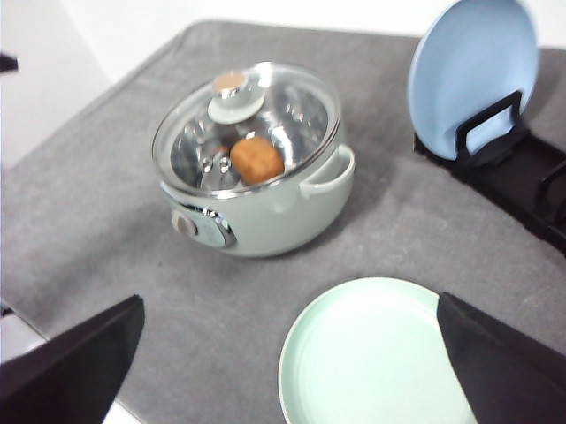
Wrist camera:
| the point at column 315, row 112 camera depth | 51.7cm |
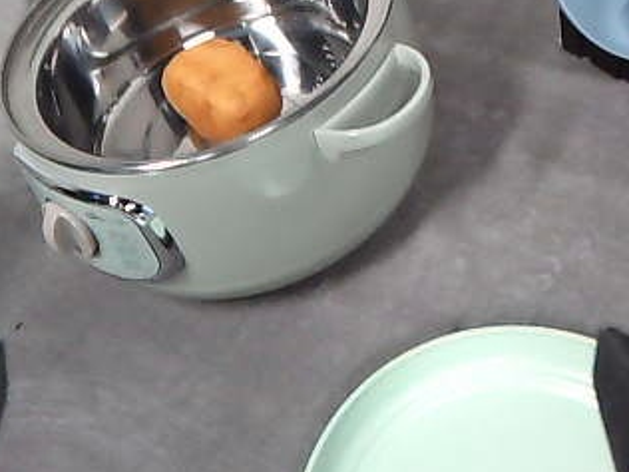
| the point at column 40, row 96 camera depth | 51.1cm |
